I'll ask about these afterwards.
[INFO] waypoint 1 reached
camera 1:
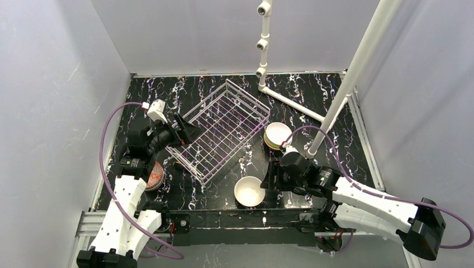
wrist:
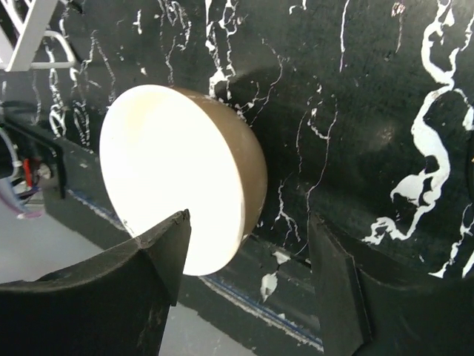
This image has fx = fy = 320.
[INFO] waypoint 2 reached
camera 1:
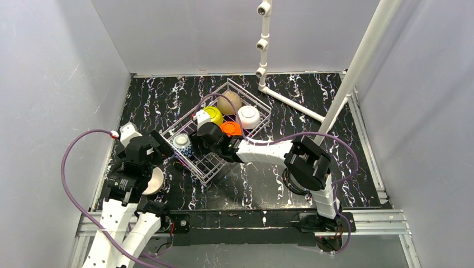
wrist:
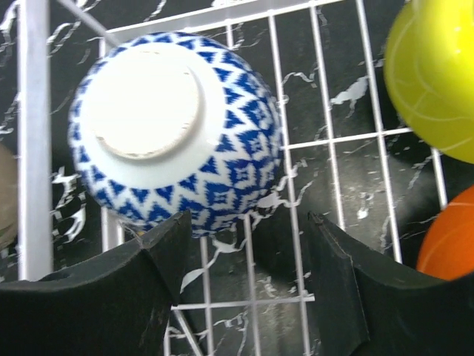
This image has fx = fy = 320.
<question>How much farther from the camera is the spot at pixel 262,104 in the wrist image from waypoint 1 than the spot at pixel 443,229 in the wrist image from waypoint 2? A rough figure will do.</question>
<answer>6 centimetres.</answer>
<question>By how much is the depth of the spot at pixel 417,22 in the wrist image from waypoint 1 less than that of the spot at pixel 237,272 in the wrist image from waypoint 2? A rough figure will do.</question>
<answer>8 centimetres.</answer>
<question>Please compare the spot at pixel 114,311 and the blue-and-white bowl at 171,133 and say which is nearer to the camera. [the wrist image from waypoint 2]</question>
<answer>The spot at pixel 114,311.</answer>
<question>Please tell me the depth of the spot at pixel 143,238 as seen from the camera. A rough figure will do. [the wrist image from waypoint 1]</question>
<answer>Around 11 centimetres.</answer>
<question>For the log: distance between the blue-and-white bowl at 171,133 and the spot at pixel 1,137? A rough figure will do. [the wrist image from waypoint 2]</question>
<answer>Around 24 centimetres.</answer>
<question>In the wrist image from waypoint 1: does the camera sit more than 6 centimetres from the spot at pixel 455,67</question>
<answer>Yes.</answer>
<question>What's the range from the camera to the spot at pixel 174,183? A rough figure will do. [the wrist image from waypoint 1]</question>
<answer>Around 24 centimetres.</answer>
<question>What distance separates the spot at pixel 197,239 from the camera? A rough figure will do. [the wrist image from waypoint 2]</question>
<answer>Around 24 centimetres.</answer>
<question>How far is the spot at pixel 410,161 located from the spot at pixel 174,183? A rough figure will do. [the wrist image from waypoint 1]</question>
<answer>Around 16 centimetres.</answer>
